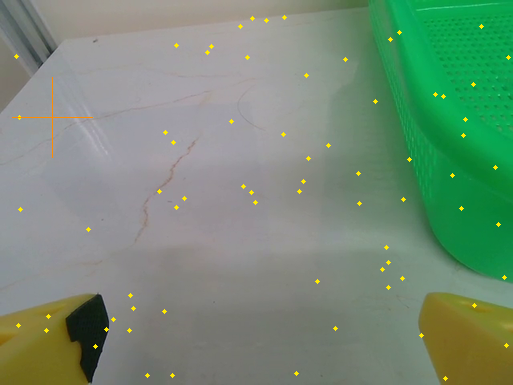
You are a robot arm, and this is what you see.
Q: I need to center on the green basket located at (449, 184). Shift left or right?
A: right
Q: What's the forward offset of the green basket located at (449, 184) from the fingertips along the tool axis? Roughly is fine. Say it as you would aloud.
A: forty-five millimetres
